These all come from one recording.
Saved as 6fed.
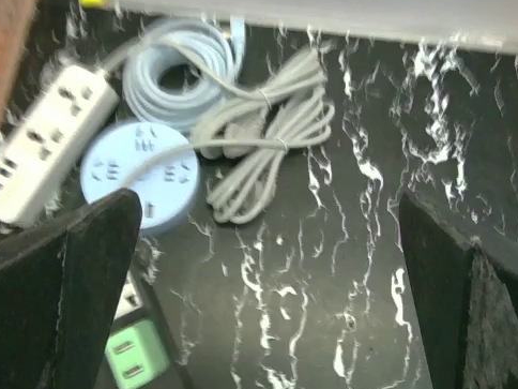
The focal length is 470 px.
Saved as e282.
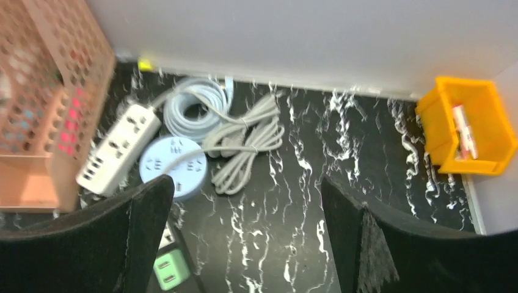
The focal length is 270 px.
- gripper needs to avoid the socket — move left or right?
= right
